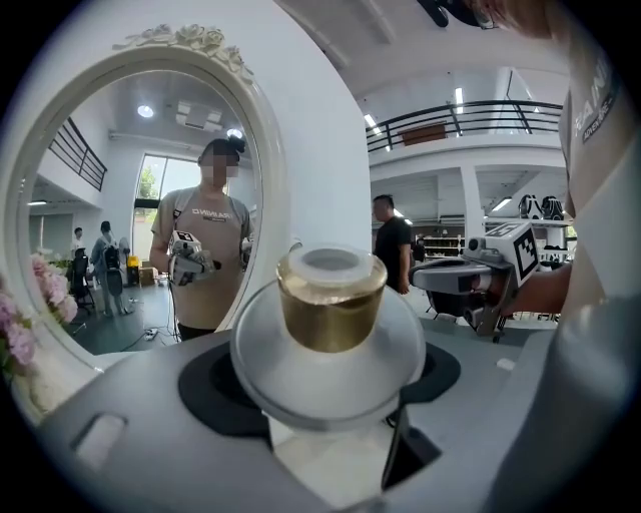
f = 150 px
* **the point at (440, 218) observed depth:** 425.1 centimetres
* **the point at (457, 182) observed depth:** 220.7 centimetres
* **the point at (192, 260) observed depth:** 20.0 centimetres
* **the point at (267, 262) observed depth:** 25.5 centimetres
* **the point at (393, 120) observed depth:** 221.9 centimetres
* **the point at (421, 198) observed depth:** 342.6 centimetres
